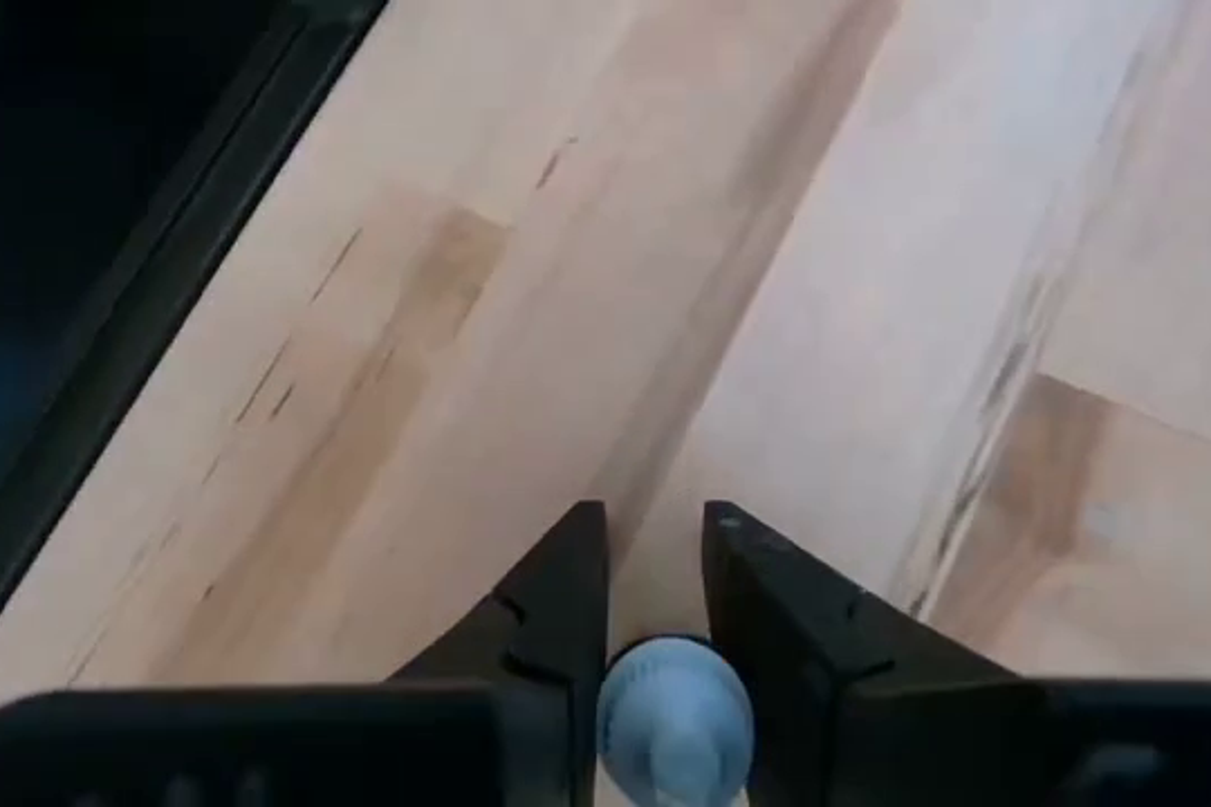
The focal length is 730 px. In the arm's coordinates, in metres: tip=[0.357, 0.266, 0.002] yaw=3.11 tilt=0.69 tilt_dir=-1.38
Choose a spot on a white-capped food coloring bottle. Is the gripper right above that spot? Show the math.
White-capped food coloring bottle: at (673, 716)
Going straight down, the gripper lands at: (666, 534)
Error right in the image: about 0.003 m
Error up in the image: about -0.024 m
Image right, in the arm's axes = (cos(yaw), sin(yaw)) = (cos(3.11), sin(3.11)) = (-1.000, 0.032)
Image up, in the arm's axes = (-sin(yaw), cos(yaw)) = (-0.032, -1.000)
Move = error right * image right + error up * image up = 0.003 * (-1.000, 0.032) + (-0.024) * (-0.032, -1.000) = (-0.002, 0.024) m
New position = tip + move = (0.357, 0.266) + (-0.002, 0.024) = (0.355, 0.290) m
Distance to move = sqrt((-0.002)^2 + 0.024^2) = 0.024 m
Lined up (within 0.02 m)? 0.024 >= 0.02, so no
